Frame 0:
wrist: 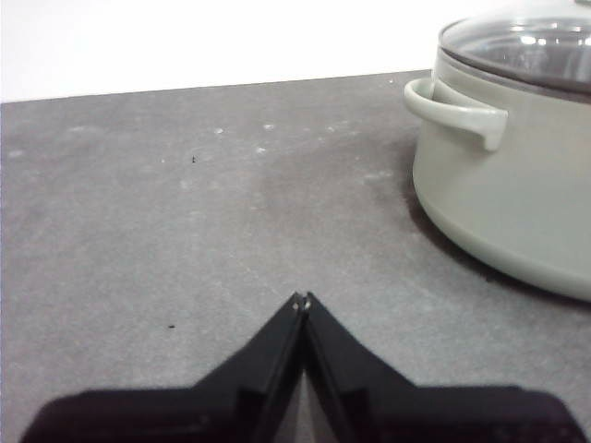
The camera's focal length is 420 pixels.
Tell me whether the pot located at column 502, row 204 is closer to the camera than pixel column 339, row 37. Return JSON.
{"result": true}

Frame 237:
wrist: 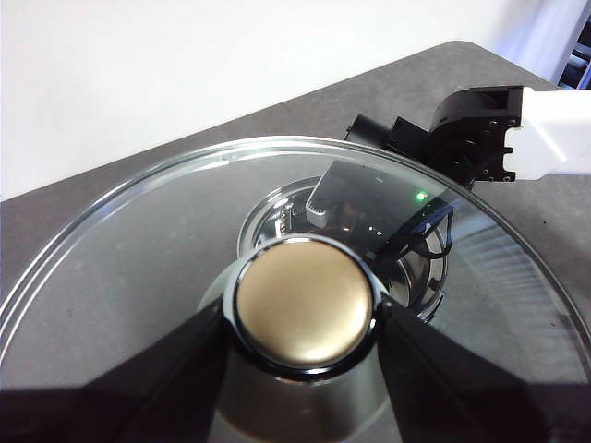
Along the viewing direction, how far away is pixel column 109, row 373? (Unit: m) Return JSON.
{"result_m": 0.084}

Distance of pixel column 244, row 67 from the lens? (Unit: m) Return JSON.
{"result_m": 0.818}

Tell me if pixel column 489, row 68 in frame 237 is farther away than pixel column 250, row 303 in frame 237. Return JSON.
{"result": true}

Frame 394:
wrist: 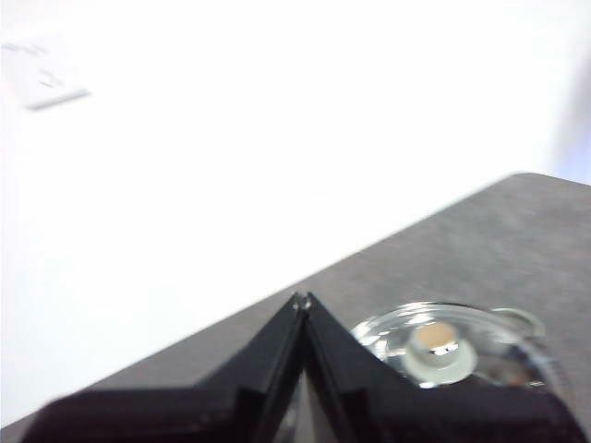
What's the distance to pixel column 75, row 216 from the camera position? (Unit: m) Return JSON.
{"result_m": 0.649}

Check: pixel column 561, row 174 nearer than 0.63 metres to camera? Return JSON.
{"result": false}

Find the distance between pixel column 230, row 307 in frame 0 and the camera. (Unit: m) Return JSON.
{"result_m": 0.281}

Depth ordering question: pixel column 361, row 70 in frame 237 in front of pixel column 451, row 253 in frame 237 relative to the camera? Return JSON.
{"result": false}

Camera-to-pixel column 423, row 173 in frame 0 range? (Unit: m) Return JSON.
{"result_m": 0.321}

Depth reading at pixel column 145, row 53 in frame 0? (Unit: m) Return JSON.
{"result_m": 0.659}

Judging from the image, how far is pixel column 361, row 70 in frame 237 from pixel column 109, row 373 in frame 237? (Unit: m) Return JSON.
{"result_m": 1.024}

